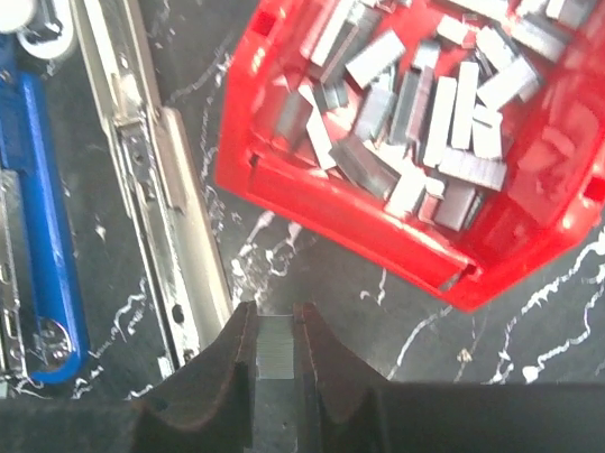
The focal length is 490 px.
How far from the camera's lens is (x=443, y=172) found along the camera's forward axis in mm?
211

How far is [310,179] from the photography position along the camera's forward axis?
0.187m

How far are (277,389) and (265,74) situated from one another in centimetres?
15.4

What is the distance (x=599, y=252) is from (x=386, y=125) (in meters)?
0.115

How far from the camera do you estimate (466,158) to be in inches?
8.22

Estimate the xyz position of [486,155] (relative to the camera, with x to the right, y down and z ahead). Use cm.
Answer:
(8.0, -3.1, 21.5)

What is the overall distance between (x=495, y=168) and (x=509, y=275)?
53mm

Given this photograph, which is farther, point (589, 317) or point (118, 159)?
point (589, 317)

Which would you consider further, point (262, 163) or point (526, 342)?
point (526, 342)

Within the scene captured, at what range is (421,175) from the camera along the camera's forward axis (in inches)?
8.87

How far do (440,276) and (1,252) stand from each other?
19.1 cm

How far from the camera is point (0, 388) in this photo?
0.261 m

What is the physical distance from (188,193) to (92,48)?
2.93 inches

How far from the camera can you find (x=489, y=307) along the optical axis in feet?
0.764

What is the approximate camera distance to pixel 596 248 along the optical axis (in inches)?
8.98

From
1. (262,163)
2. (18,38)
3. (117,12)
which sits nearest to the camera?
(262,163)

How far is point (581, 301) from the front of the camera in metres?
0.231

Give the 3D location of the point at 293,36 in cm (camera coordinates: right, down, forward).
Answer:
(-0.3, -6.6, 16.9)

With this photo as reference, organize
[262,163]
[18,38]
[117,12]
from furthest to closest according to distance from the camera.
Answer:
[18,38], [117,12], [262,163]

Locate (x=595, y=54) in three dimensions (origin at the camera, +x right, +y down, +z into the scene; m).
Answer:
(0.110, -0.065, 0.186)

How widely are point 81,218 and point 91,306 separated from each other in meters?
0.045

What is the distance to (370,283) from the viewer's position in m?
0.234

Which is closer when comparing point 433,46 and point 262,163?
point 262,163
